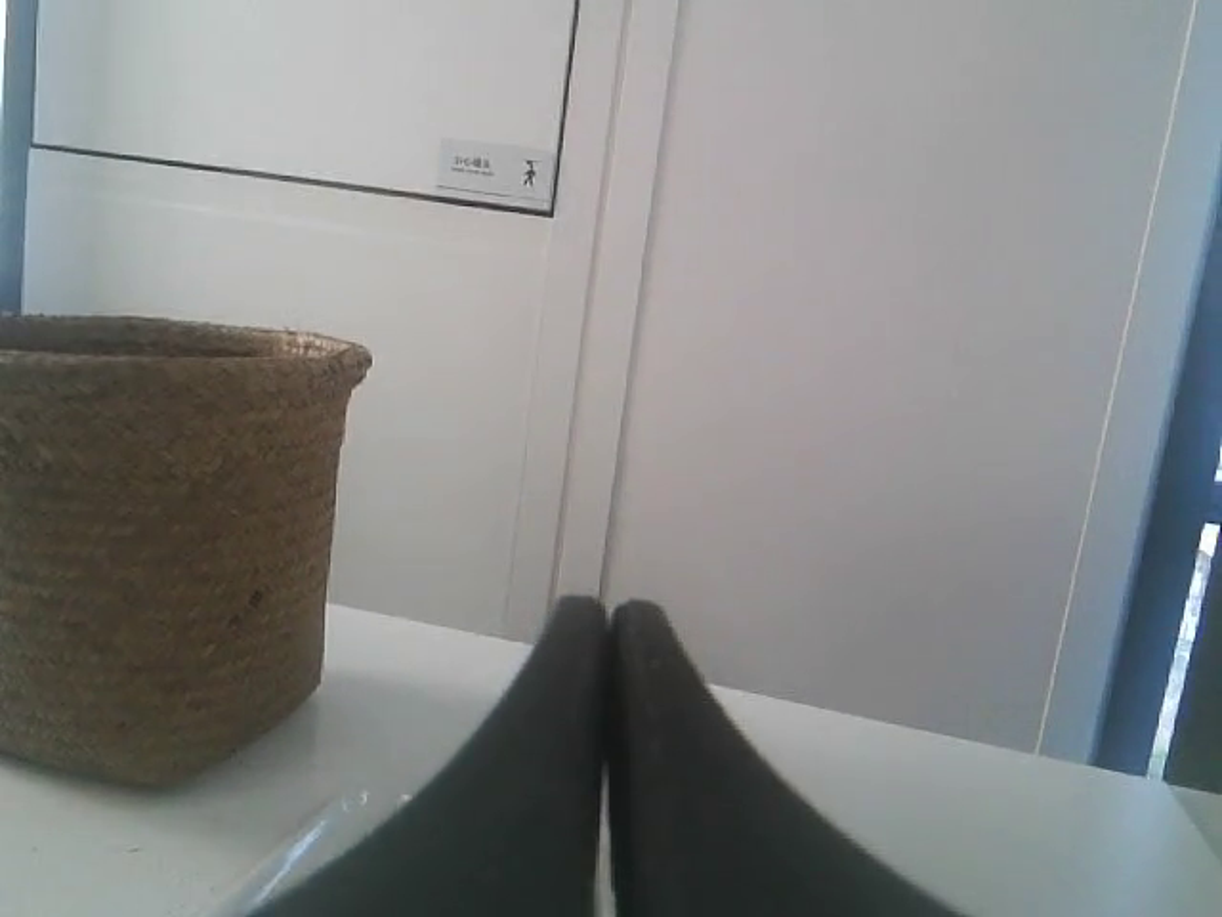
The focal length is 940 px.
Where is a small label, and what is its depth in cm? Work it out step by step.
Position in the image: (499, 170)
Endpoints: (492, 202), (500, 145)
Size in pixels = √((500 - 492)² + (202 - 145)²) = 58 px
Real size ≈ 6.7 cm
Depth = focal length · real size / size in pixels = 940 · 6.7 / 58 = 108.6 cm
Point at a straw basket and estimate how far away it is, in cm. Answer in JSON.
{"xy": [155, 537], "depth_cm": 48.4}
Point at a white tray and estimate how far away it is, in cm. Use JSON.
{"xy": [289, 862], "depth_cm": 49.5}
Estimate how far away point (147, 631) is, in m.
0.498
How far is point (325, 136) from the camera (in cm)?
119.3
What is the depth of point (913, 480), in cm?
97.2
